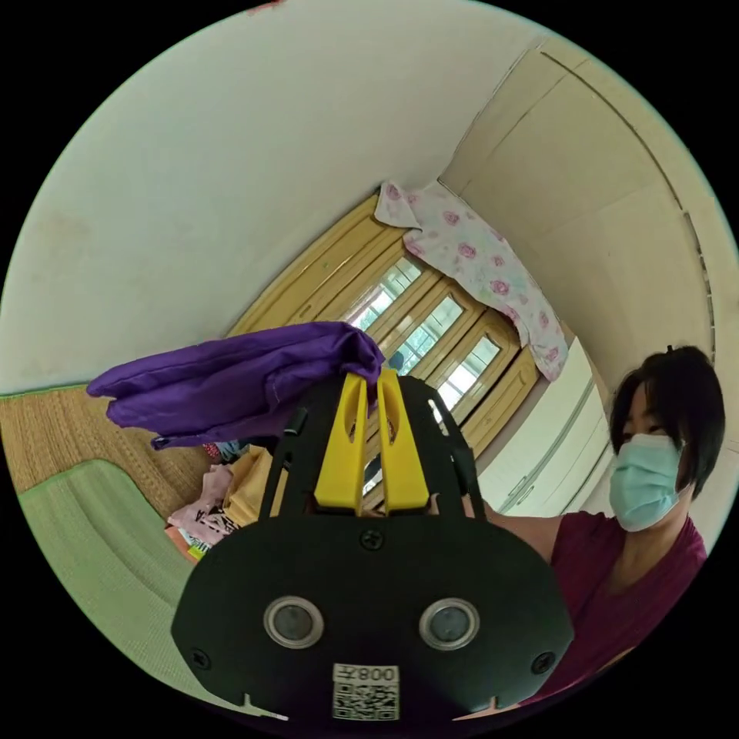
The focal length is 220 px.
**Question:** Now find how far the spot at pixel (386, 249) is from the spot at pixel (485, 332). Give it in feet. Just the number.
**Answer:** 3.7

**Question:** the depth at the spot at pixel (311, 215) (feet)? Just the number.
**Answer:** 4.1

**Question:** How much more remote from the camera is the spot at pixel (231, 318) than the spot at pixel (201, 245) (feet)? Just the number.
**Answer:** 2.4

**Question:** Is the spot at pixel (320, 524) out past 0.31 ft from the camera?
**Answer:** No.

